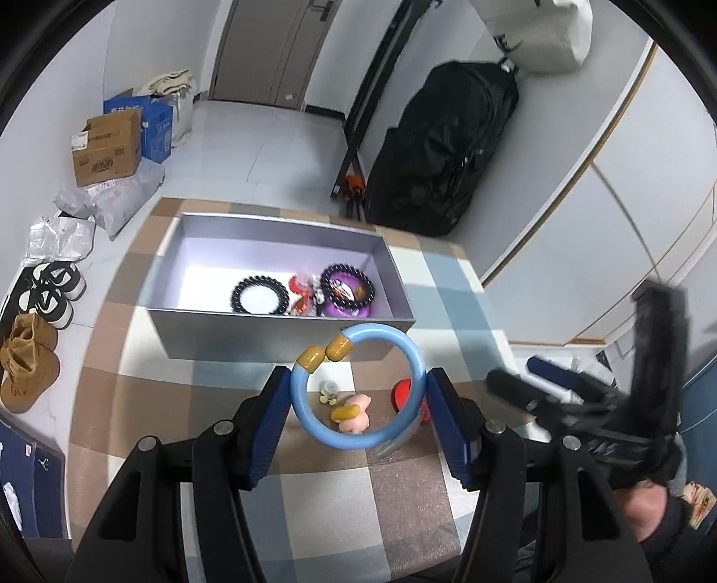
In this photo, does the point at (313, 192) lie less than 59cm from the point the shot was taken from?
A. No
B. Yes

A

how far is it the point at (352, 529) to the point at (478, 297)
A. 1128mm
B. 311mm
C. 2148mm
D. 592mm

B

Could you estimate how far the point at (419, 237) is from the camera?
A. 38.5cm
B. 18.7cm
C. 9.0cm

A

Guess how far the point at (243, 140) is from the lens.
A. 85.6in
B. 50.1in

B

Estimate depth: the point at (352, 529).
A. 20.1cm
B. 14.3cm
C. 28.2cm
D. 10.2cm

B

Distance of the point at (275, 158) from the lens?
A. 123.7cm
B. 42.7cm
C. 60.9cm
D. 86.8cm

A

